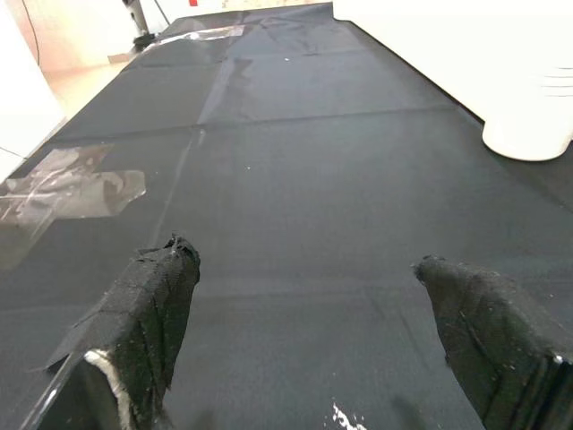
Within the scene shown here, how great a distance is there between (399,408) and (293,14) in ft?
2.48

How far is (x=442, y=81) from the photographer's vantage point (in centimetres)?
37.7

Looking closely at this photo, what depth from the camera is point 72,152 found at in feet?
1.18

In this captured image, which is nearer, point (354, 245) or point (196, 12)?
point (354, 245)

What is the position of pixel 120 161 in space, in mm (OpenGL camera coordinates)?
(-157, 49, -338)

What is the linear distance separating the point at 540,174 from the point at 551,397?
0.25 metres

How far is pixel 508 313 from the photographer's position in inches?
2.73

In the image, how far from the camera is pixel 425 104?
367 mm

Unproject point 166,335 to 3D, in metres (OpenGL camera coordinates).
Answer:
(-0.026, -0.026, -0.077)

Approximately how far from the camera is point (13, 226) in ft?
0.91

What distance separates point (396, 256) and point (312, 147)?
0.470 ft

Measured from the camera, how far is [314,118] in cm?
36.8

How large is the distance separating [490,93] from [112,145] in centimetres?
35.1

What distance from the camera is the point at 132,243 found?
9.88 inches

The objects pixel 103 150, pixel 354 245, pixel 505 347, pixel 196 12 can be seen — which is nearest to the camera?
pixel 505 347

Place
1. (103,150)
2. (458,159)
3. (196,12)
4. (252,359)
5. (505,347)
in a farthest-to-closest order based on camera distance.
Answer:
(196,12) → (103,150) → (458,159) → (252,359) → (505,347)

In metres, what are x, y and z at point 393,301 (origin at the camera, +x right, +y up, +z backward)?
(0.057, -0.047, -0.195)

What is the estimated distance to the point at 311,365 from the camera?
0.17m

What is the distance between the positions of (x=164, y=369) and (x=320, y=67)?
1.530ft

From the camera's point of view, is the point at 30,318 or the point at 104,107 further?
the point at 104,107

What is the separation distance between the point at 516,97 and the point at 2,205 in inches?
16.29

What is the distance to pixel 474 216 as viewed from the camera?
0.24 m

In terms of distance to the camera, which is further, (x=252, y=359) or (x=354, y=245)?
(x=354, y=245)
